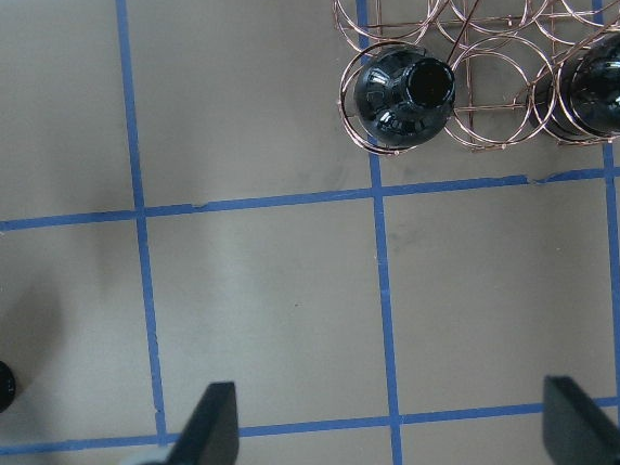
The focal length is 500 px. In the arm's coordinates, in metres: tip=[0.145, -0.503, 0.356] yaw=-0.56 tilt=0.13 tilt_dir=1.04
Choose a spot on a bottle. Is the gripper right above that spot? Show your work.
Bottle: pixel (405, 86)
Spot straight below the gripper: (364, 266)
Gap right in the image ≈ 0.019 m
Gap up in the image ≈ 0.120 m
Image right, in the arm's axes = (cos(yaw), sin(yaw)) = (cos(-0.56), sin(-0.56)) = (0.847, -0.531)
Image up, in the arm's axes = (-sin(yaw), cos(yaw)) = (0.531, 0.847)
Move = gap right × image right + gap up × image up = 0.019 × (0.847, -0.531) + 0.120 × (0.531, 0.847) = (0.080, 0.092) m
Goal = tip + move = (0.145, -0.503) + (0.080, 0.092) = (0.225, -0.411) m
Distance to move = √(0.080² + 0.092²) = 0.122 m
Lined up (within 0.02 m)? 0.122 ≥ 0.02, so no
